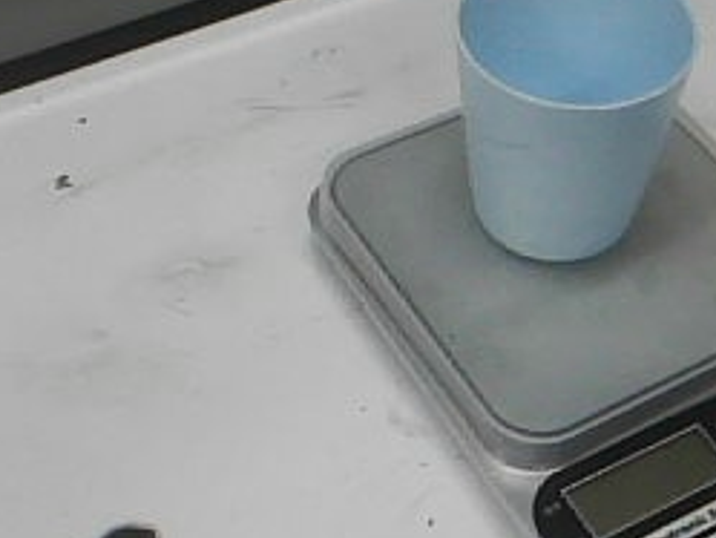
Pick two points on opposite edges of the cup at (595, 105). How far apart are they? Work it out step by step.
Real size ≈ 6.4 cm
Edges: (464, 105), (674, 105)
Apparent size = 674 − 464 = 210 px
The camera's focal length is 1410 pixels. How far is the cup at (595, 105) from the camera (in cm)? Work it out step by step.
Depth = focal length × real size ÷ apparent size = 1410 × 6.4 ÷ 210 = 43.0 cm
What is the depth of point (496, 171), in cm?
44.9
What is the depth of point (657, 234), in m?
0.492
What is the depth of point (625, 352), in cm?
45.9
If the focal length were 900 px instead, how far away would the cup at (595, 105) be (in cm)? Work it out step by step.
Depth = focal length × real size ÷ apparent size = 900 × 6.4 ÷ 210 = 27.4 cm
